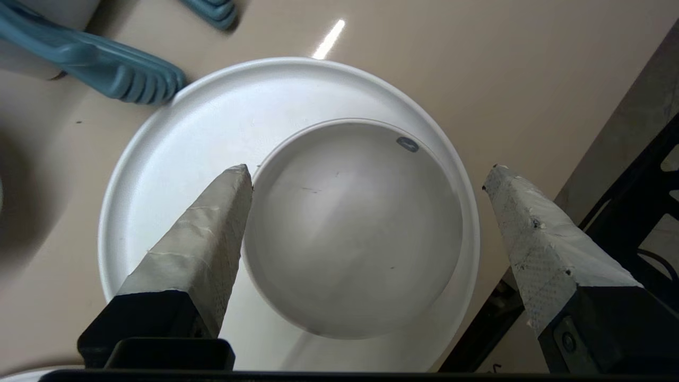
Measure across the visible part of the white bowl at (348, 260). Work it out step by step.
Actual size ≈ 11.0 cm
Edges: (335, 337), (373, 120)
Apparent size = √((373 - 335)² + (337 - 120)²) = 220 px
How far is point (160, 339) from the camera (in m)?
0.065
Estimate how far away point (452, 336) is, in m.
0.237
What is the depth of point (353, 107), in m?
0.225
